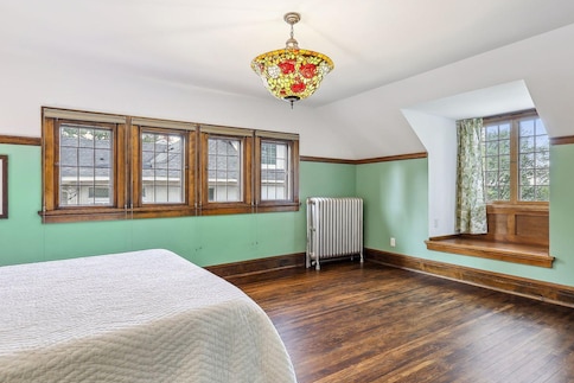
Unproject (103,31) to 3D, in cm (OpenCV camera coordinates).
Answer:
(-139, -122, 254)

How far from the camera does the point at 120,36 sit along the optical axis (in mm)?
2627

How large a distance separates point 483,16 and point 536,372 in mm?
2347

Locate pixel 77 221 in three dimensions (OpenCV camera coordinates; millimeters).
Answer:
(-2086, 295, 3351)

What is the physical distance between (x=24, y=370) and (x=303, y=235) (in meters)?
4.12

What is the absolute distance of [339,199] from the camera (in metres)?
4.98

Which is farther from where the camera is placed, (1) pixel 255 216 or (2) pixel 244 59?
(1) pixel 255 216

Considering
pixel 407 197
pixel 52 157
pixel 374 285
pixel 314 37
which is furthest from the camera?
pixel 407 197

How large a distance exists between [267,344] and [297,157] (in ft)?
12.0

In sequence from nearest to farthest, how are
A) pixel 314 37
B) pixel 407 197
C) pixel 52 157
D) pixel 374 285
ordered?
pixel 314 37, pixel 52 157, pixel 374 285, pixel 407 197

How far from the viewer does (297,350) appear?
2399 millimetres

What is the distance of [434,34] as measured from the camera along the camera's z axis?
2.61 m

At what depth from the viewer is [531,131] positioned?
13.5 feet

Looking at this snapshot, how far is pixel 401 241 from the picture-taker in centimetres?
487

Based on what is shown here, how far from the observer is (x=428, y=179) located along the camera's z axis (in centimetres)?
450

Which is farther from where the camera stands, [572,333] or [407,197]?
[407,197]

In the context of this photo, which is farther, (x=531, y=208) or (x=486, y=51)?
(x=531, y=208)

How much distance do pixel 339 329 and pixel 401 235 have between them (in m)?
2.48

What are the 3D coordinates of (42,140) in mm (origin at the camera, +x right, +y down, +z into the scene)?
(-2310, -482, 3164)

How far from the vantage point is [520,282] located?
11.9 feet

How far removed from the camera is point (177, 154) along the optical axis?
13.0 feet

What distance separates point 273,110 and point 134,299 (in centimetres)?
352

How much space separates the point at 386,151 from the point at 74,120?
3950mm
